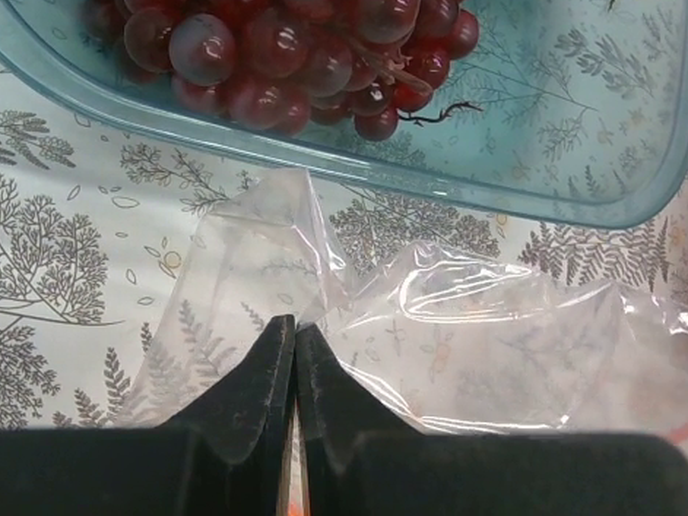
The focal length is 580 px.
Operator: What's the distance to the grapes at <279, 16> from the camera position? In centimeters, please. Answer in a sentence.
Robot: I'd say 17.0 cm.
Operator: What's the camera depth reading for the spot at <541, 95>? In centimeters, please. Answer in a sentence.
Robot: I'd estimate 37.3 cm.
Operator: In this picture, how far from the camera is the spot at <361, 0>? In centimeters, please. Answer in a sentence.
Robot: The camera is 16.3 cm from the spot at <361, 0>.
